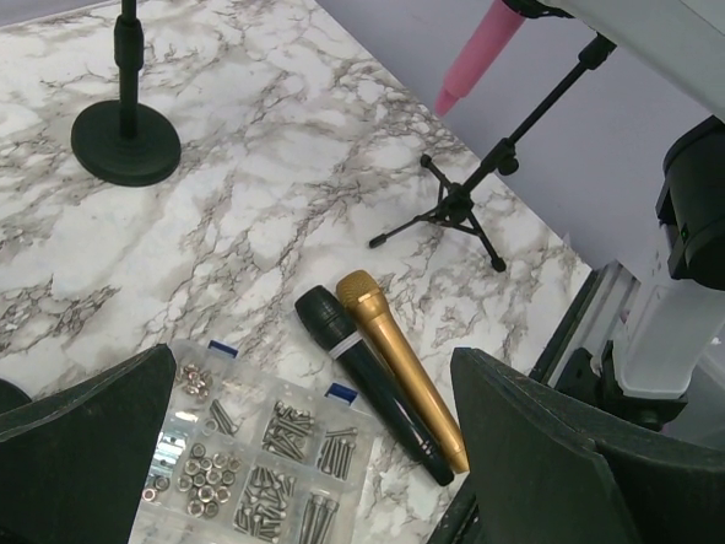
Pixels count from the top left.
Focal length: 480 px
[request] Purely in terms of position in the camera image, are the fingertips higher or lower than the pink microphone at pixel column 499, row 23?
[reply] The fingertips are lower in the camera image.
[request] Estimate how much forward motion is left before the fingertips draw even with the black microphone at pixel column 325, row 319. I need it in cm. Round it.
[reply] About 21 centimeters.
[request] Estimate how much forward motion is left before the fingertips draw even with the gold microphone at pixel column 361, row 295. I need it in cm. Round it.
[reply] About 24 centimeters.
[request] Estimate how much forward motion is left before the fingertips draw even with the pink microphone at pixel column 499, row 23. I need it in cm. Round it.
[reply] About 38 centimeters.
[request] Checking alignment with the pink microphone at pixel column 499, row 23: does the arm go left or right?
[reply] Right, that's it.
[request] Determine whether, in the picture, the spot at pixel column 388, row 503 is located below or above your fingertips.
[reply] The spot at pixel column 388, row 503 appears below the fingertips in the picture.
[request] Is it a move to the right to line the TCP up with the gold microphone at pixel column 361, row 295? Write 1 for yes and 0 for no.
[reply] 1
